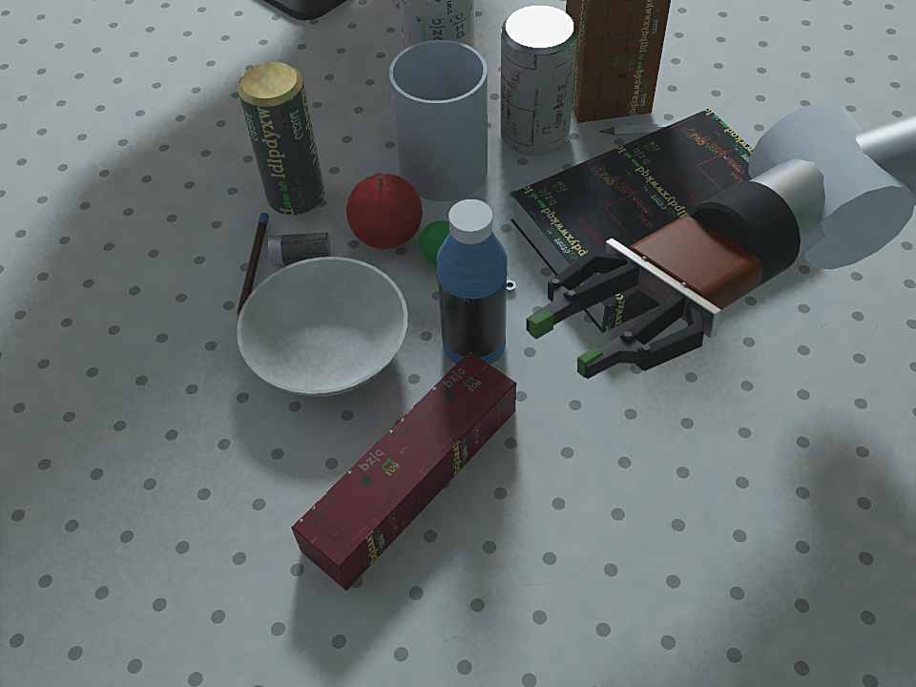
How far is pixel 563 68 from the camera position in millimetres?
830

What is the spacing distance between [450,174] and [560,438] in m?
0.27

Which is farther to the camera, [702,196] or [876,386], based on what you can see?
[702,196]

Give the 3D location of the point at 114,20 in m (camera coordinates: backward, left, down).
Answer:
(-1.050, 0.373, -0.351)

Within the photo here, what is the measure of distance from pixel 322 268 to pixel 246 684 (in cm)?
33.0

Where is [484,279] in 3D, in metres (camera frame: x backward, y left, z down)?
(-0.684, -0.019, -0.046)

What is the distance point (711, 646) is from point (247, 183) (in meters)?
0.57

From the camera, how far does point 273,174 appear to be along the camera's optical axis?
2.715 ft

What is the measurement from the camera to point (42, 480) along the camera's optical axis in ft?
2.37

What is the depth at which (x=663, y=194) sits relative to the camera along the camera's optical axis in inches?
32.58

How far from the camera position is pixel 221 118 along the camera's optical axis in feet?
3.12

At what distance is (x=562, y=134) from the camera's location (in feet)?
2.94

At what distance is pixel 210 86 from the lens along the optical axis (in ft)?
3.22

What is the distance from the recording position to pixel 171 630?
0.65 m

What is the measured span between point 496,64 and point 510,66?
16.1 cm

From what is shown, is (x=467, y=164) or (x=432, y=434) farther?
(x=467, y=164)

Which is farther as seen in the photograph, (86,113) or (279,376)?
(86,113)
